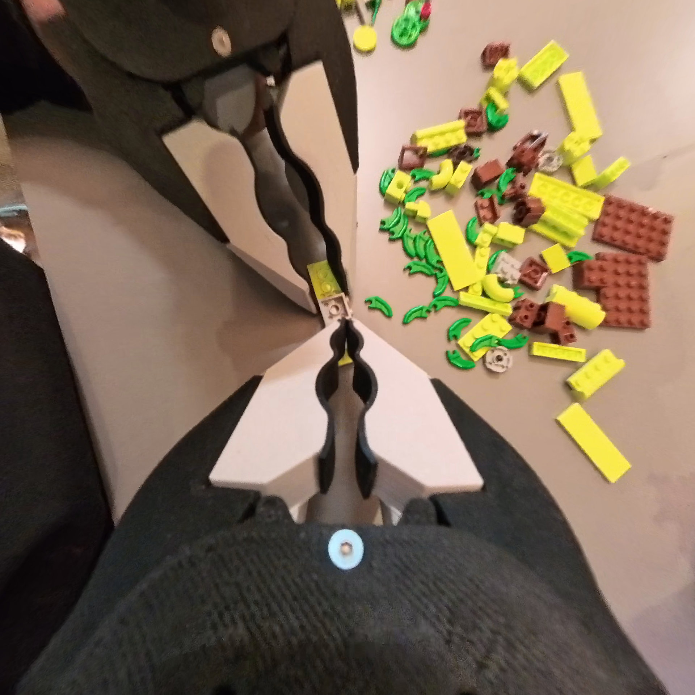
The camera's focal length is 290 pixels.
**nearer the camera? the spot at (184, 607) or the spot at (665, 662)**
spot at (184, 607)

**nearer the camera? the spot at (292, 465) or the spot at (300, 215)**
spot at (292, 465)

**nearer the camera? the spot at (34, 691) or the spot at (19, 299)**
spot at (34, 691)

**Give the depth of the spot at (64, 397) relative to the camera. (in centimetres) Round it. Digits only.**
16

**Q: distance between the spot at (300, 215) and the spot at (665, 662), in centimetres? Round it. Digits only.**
34

